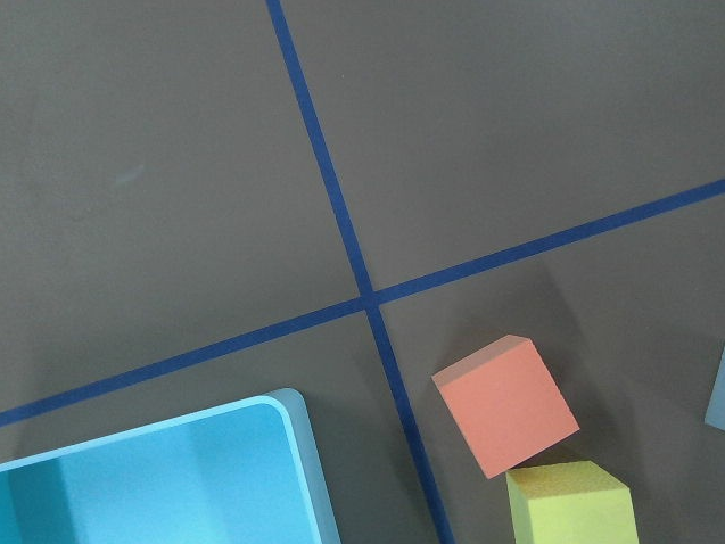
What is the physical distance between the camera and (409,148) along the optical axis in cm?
38.9

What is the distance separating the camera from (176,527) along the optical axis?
1.236 feet

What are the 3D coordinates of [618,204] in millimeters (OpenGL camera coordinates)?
(184, 49, -380)

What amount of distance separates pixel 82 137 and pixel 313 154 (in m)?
0.177

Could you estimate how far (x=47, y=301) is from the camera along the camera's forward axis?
1.291 ft

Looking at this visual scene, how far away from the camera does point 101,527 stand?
1.243 feet

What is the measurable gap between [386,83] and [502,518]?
32.4cm

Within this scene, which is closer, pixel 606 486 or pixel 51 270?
pixel 606 486

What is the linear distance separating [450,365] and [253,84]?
0.833 feet

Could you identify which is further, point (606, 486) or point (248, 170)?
point (248, 170)

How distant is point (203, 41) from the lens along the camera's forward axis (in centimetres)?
40.1

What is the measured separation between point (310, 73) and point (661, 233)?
0.923 ft

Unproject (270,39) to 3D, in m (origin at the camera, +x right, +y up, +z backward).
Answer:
(-0.070, 0.176, -0.399)

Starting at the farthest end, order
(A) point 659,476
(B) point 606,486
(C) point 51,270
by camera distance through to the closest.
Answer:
1. (C) point 51,270
2. (A) point 659,476
3. (B) point 606,486

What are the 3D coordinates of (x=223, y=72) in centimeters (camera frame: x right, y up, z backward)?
(-10.5, 15.1, -39.9)

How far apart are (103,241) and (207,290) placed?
8.8cm

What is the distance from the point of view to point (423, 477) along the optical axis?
374 millimetres

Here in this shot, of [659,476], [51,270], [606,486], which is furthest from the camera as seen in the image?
[51,270]

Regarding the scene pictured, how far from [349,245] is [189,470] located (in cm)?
19.9

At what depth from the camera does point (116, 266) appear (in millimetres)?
393

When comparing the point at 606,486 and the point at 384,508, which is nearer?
the point at 606,486

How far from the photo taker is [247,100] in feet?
1.302

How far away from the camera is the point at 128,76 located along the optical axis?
40.2cm
